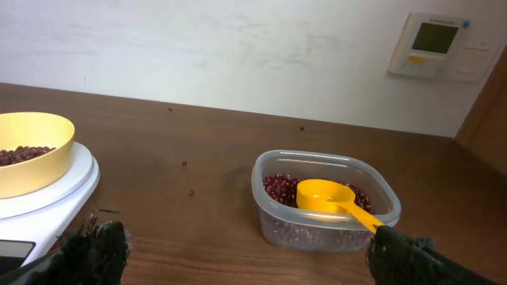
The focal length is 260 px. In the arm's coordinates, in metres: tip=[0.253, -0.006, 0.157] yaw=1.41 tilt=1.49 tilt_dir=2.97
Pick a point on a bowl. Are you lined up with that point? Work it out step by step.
Bowl: pixel (28, 129)
Where the gripper would land if it went straight down: below the image
Offset right in the image ~ -0.269 m
Offset up in the image ~ 0.217 m
Image right, in the arm's axes = (cos(yaw), sin(yaw)) = (cos(1.41), sin(1.41)) = (0.160, 0.987)
Image up, in the arm's axes = (-sin(yaw), cos(yaw)) = (-0.987, 0.160)
Move = offset right * image right + offset up * image up = -0.269 * (0.160, 0.987) + 0.217 * (-0.987, 0.160) = (-0.257, -0.231) m
Goal = tip + move = (0.253, -0.006) + (-0.257, -0.231) = (-0.004, -0.237) m
Distance to move = sqrt((-0.257)**2 + (-0.231)**2) = 0.346 m
Lined up (within 0.02 m)? 0.346 >= 0.02, so no
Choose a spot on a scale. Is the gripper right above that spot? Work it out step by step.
Scale: pixel (37, 213)
Where the gripper would land if it went straight down: below the image
Offset right in the image ~ -0.207 m
Offset up in the image ~ 0.127 m
Image right, in the arm's axes = (cos(yaw), sin(yaw)) = (cos(1.41), sin(1.41)) = (0.160, 0.987)
Image up, in the arm's axes = (-sin(yaw), cos(yaw)) = (-0.987, 0.160)
Move = offset right * image right + offset up * image up = -0.207 * (0.160, 0.987) + 0.127 * (-0.987, 0.160) = (-0.158, -0.184) m
Goal = tip + move = (0.253, -0.006) + (-0.158, -0.184) = (0.095, -0.190) m
Distance to move = sqrt((-0.158)**2 + (-0.184)**2) = 0.243 m
Lined up (within 0.02 m)? 0.243 >= 0.02, so no
